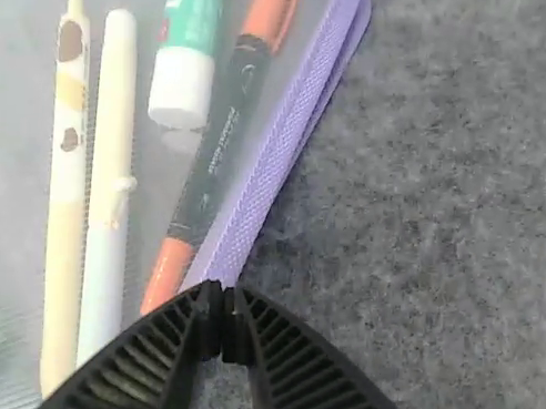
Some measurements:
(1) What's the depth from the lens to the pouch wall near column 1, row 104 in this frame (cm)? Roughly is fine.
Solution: 17 cm.
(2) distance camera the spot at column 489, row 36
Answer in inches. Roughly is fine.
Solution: 7 in.
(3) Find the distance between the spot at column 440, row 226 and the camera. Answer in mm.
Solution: 164 mm.
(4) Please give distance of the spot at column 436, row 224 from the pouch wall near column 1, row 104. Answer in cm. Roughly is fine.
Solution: 15 cm.
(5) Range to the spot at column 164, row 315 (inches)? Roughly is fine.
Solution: 4 in.
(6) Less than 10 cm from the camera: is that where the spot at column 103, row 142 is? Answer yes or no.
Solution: No.
